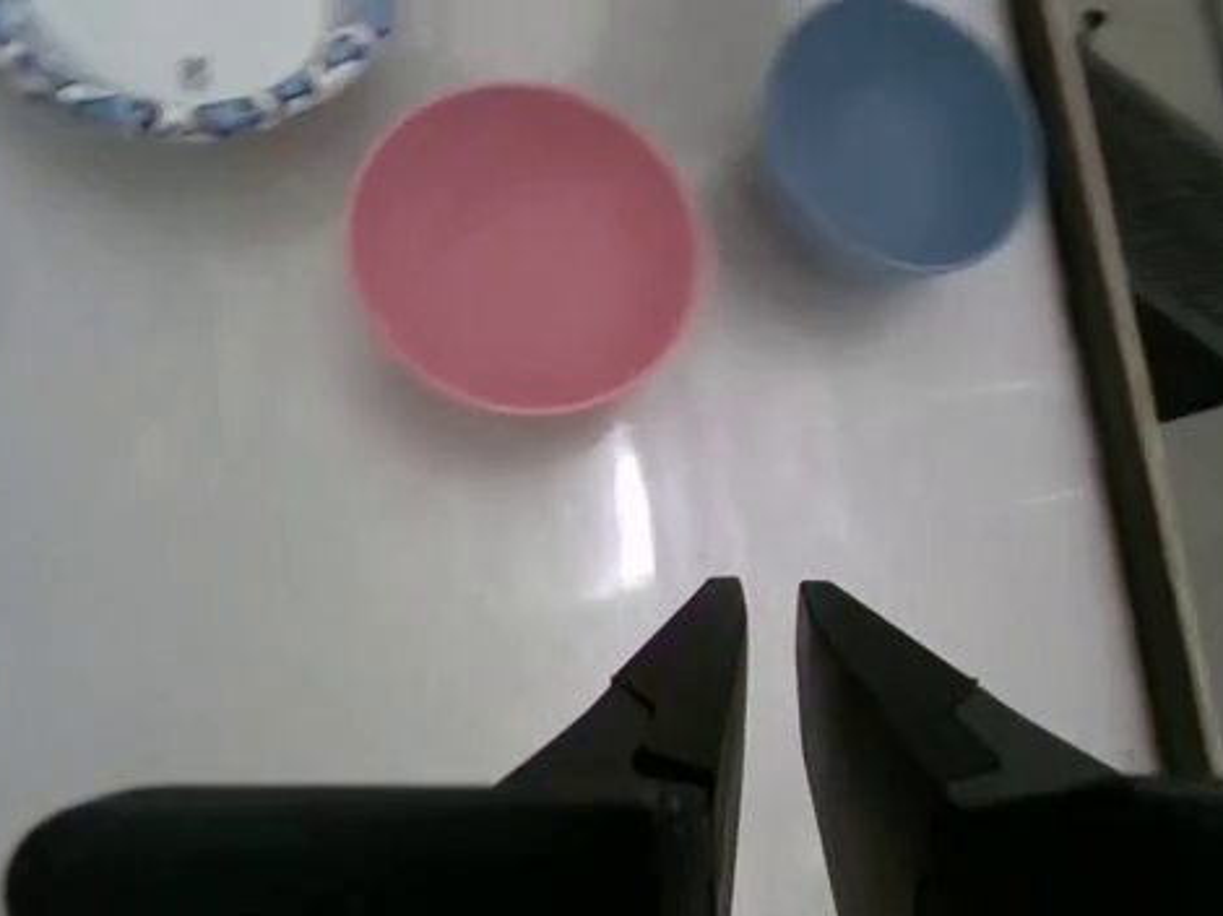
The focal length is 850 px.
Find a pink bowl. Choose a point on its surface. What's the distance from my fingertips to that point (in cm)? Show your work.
Where the fingertips would meet: pixel (764, 617), depth ~ 10.9 cm
Pink bowl: pixel (524, 222), depth ~ 41.3 cm
Ahead = object depth - fingertip depth = 41.3 - 10.9 = 30.4 cm
Right of the fingertips ~ -8.7 cm
Down from the fingertips ~ -14.1 cm
Total distance = sqrt(ahead**2 + right**2 + down**2) = sqrt(30.4**2 + (-8.7)**2 + (-14.1)**2) = 34.6 cm
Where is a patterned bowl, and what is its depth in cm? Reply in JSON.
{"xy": [175, 68], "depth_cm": 38.6}
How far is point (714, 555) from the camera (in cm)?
43.2
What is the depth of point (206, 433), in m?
0.379
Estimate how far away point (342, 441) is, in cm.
39.4
